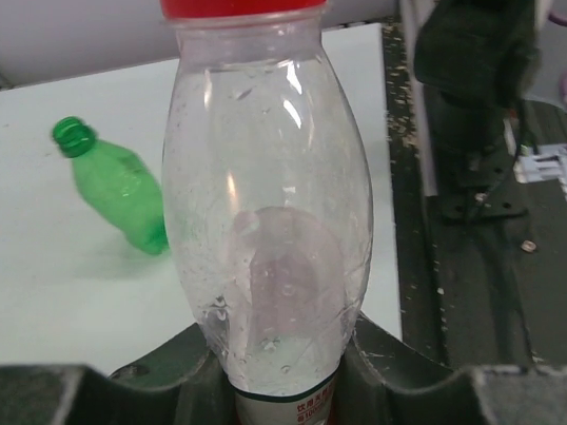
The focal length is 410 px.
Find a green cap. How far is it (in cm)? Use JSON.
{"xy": [74, 136], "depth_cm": 31.7}
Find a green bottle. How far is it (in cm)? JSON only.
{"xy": [112, 177], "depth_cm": 34.0}
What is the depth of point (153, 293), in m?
0.409
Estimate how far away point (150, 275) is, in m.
0.422
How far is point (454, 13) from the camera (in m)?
0.303
